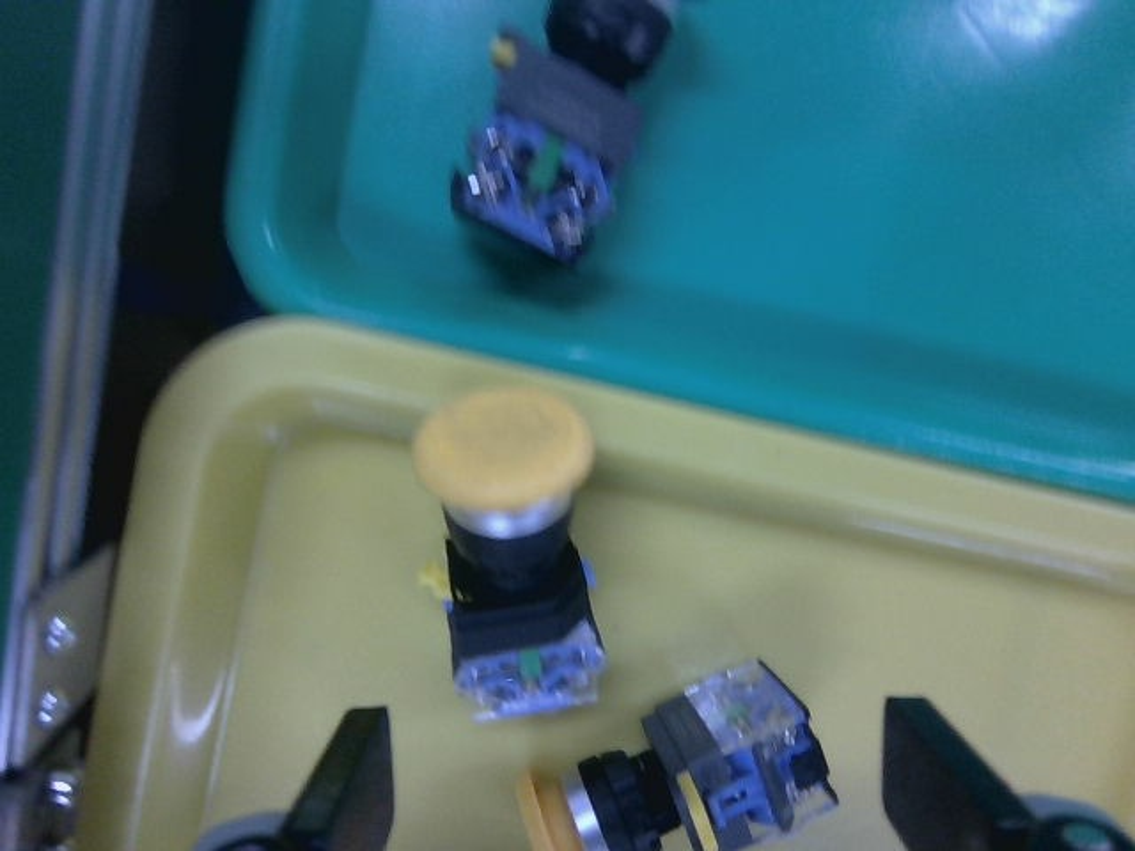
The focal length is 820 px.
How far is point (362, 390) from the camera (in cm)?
19.0
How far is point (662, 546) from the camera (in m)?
0.23
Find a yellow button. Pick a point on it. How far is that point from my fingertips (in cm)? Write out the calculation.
Where the fingertips would meet: at (631, 722), depth: about 16.0 cm
Yellow button: at (509, 447), depth: about 17.1 cm
Ahead = object depth - fingertip depth = 17.1 - 16.0 = 1.1 cm
Right of the fingertips: about -2.4 cm
Down from the fingertips: about -5.3 cm
Distance = sqrt(ahead^2 + right^2 + down^2) = sqrt(1.1^2 + (-2.4)^2 + (-5.3)^2) = 5.9 cm
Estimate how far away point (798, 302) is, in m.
0.23
